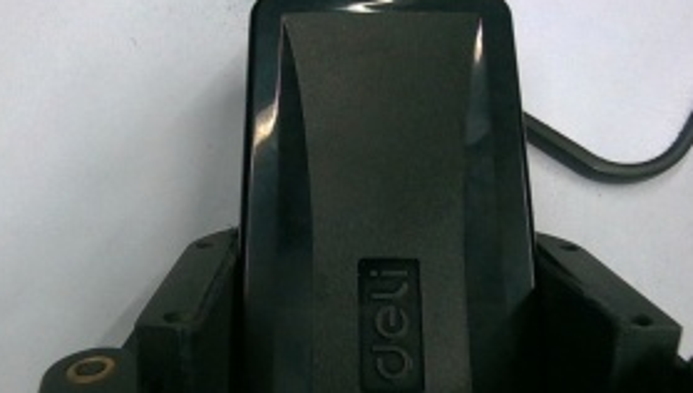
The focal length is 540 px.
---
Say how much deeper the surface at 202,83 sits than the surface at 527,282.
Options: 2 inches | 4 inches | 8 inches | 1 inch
2 inches
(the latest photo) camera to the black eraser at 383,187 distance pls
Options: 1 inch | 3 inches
3 inches
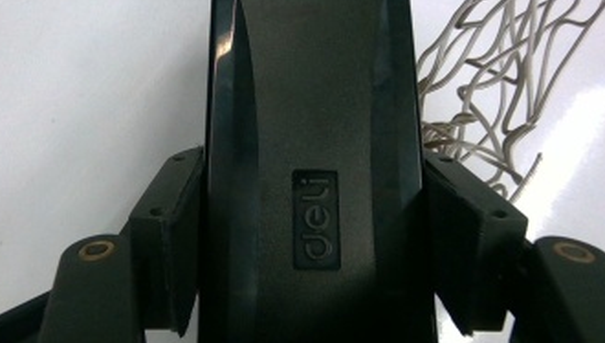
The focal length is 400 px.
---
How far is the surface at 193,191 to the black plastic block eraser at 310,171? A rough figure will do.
1 inch.
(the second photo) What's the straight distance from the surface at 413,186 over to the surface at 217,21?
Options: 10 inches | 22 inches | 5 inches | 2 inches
2 inches
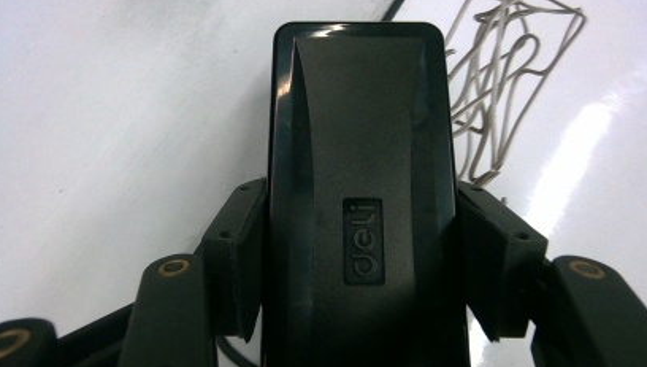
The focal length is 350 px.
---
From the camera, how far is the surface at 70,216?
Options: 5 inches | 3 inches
5 inches
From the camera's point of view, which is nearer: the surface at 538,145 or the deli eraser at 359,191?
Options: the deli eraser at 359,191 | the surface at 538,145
the deli eraser at 359,191
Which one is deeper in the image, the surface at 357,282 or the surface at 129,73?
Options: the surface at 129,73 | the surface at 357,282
the surface at 129,73
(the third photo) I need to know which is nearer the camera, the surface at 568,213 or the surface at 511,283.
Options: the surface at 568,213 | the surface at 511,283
the surface at 511,283
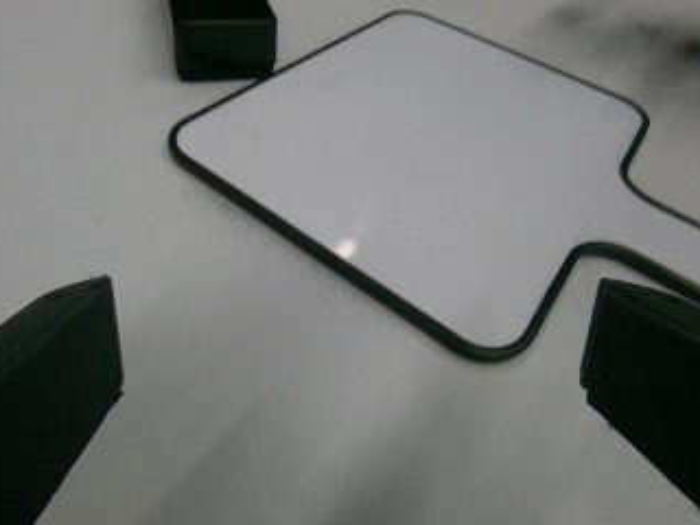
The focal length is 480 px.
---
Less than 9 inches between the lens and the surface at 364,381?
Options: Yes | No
Yes
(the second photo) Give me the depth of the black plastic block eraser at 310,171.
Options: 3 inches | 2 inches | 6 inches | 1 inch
3 inches
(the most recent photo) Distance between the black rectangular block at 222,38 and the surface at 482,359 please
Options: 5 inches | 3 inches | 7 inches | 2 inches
7 inches
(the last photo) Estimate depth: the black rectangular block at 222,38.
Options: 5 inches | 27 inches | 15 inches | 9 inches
9 inches
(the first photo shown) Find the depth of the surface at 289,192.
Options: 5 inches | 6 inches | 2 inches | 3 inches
3 inches
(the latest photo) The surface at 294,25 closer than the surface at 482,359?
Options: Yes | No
No
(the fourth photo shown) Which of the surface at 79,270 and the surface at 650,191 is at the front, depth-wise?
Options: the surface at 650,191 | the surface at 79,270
the surface at 79,270
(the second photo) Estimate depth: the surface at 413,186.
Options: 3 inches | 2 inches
3 inches
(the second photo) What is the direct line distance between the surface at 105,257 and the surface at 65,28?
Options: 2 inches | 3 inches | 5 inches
5 inches
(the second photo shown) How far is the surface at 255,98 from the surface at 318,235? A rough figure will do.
1 inch.
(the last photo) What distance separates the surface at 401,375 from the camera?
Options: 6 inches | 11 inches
6 inches
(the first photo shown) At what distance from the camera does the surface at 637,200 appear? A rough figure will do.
5 inches.
